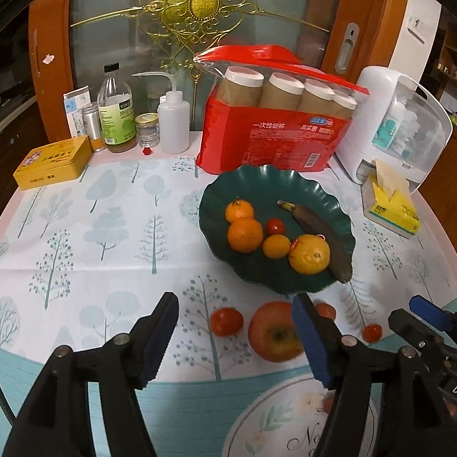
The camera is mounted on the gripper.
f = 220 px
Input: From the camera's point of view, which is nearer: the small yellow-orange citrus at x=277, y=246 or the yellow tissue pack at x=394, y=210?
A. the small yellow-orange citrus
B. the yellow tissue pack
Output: A
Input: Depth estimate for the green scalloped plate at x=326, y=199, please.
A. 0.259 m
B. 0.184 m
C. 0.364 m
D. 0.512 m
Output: C
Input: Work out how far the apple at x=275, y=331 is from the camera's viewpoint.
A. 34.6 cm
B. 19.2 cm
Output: B
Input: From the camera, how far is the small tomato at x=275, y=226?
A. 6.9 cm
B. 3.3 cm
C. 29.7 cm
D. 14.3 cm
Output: C
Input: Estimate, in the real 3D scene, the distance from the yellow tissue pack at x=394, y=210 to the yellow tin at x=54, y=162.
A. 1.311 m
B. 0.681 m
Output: B
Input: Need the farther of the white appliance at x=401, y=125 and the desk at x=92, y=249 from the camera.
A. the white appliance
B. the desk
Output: A
